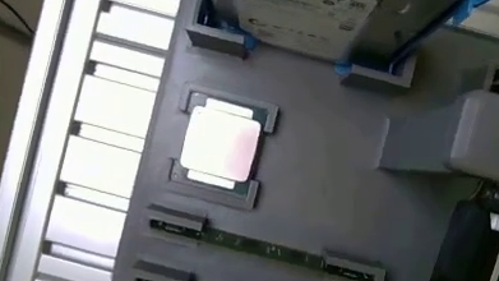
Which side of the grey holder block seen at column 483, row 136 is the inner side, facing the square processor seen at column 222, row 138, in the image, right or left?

Left.

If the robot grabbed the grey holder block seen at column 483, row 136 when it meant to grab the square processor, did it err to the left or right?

Right.

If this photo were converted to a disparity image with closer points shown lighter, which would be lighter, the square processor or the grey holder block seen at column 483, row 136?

The grey holder block.

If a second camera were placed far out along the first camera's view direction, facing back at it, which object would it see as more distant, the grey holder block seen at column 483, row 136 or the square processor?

The grey holder block.

